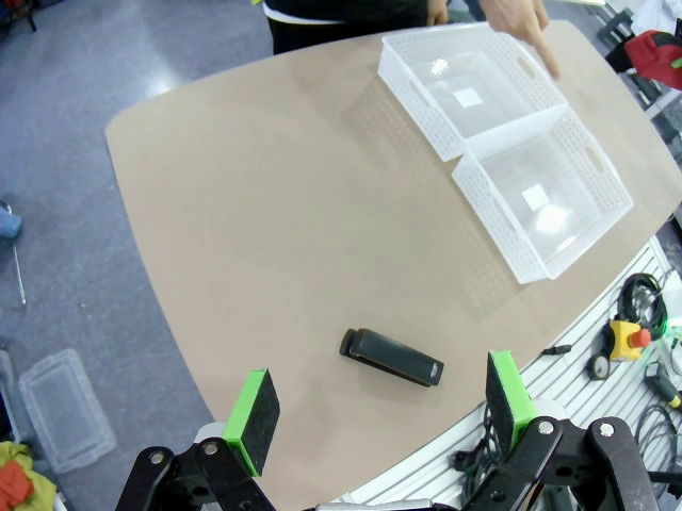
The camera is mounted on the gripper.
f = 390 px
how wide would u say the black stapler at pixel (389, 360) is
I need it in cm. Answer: roughly 3.7 cm
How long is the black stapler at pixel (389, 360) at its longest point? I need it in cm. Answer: Probably 12.4 cm.
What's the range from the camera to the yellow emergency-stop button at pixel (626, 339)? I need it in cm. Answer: About 63.3 cm.
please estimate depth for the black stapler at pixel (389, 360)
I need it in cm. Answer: Close to 41.0 cm.
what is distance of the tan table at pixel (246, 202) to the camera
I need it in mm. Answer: The depth is 479 mm.
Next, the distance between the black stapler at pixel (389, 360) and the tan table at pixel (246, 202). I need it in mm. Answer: Around 261 mm, point to point.
